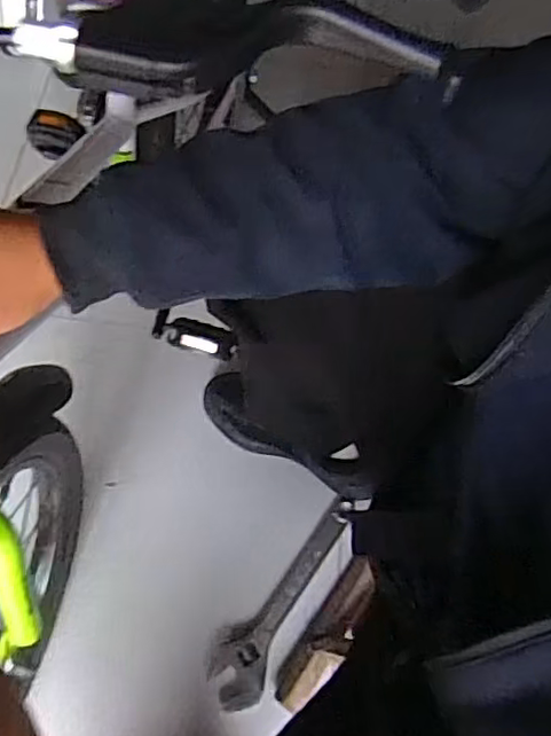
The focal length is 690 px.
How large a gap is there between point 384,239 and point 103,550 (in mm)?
660

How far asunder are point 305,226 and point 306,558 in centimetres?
61.1

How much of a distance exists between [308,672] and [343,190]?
653 mm

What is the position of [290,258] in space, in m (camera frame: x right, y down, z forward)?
(0.009, -0.071, 0.435)

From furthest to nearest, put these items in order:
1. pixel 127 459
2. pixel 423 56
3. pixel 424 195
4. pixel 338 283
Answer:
pixel 127 459
pixel 338 283
pixel 424 195
pixel 423 56

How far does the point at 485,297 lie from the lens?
0.371 m

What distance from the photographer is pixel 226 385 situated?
3.200 feet

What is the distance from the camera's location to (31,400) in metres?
0.618

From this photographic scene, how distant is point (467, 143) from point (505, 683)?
26.2 cm

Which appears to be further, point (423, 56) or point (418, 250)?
point (418, 250)

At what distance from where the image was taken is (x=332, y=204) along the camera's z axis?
414 millimetres

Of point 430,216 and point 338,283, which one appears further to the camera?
point 338,283

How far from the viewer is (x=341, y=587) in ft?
3.006

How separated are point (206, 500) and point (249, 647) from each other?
20.6 centimetres

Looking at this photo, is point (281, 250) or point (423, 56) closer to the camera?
point (423, 56)

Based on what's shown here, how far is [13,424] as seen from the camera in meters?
0.590

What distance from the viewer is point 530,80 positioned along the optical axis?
34.9 cm

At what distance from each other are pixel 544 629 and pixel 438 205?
23.0 cm

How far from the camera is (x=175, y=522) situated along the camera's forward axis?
97.6 cm

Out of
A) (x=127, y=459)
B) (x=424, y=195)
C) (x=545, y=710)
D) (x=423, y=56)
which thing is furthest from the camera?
(x=127, y=459)

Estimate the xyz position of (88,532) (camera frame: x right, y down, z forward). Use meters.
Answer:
(-0.248, 0.214, 0.922)

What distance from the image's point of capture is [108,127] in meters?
0.687

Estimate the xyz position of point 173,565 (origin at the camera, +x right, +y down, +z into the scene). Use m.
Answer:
(-0.140, 0.265, 0.956)
